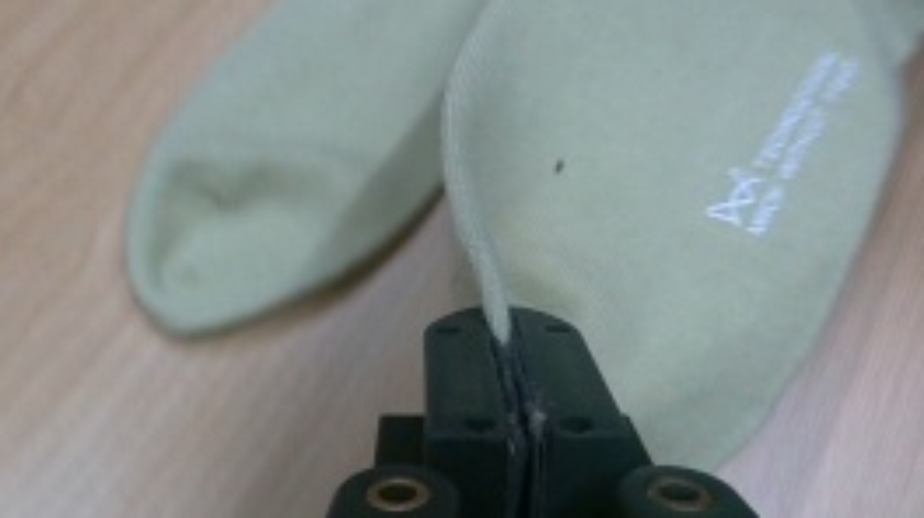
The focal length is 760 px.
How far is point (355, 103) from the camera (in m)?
0.215
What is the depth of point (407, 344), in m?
0.186
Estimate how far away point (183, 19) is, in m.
0.225
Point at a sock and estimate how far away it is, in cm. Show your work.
Position in the image: (673, 99)
Opposite edges: (466, 44), (865, 215)
Apparent span = sqrt((865 - 466)**2 + (215 - 44)**2) = 434 px
Physical span ~ 8.0 cm
Depth = focal length * physical span / apparent span = 760 * 8.0 / 434 = 14.0 cm
